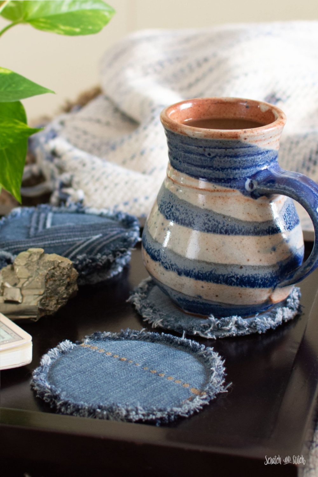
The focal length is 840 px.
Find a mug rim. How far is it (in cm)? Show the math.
Position in the image: (222, 132)
Edges: (160, 118), (285, 119)
Size in the image = sqrt((285 - 160)^2 + (119 - 118)^2) = 125 px
Actual size ≈ 7.8 cm
Distance = focal length * actual size / size in the image = 840 * 7.8 / 125 = 52.4 cm
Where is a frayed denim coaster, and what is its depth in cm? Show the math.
Position in the image: (129, 376)
Edges: (32, 379), (224, 376)
Size in the image = sqrt((224 - 32)^2 + (379 - 376)^2) = 192 px
Actual size ≈ 11.6 cm
Distance = focal length * actual size / size in the image = 840 * 11.6 / 192 = 50.8 cm
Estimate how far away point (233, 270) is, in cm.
53.1
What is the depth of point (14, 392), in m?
0.505
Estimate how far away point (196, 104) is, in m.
0.576
